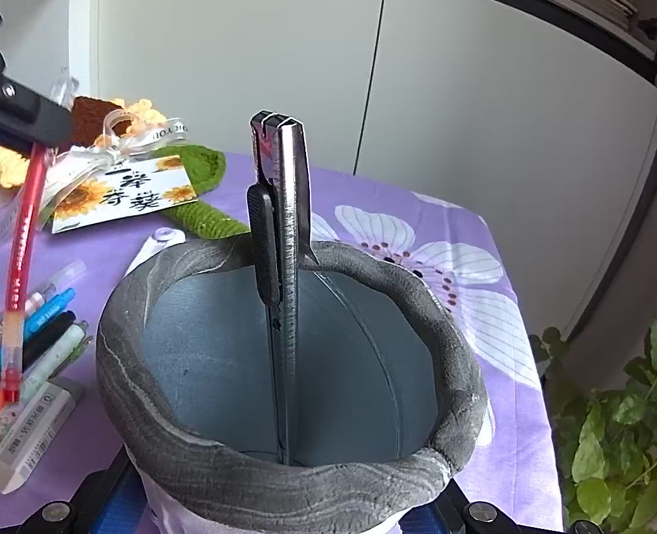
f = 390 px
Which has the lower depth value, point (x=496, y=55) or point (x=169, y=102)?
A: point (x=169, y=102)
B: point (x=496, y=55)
B: point (x=496, y=55)
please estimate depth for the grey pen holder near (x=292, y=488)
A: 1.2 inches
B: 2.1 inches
B: 2.1 inches
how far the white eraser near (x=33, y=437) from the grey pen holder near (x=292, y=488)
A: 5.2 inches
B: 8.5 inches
A: 5.2 inches
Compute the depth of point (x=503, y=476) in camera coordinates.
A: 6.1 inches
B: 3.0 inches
A: 6.1 inches
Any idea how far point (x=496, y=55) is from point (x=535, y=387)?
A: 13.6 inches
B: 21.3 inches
B: 21.3 inches
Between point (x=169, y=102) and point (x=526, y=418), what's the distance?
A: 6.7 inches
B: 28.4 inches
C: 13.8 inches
B: 28.4 inches
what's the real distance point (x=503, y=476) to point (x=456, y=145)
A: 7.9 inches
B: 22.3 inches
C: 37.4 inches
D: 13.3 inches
B: 22.3 inches
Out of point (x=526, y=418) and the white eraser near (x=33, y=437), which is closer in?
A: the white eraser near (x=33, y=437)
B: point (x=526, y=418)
A: the white eraser near (x=33, y=437)
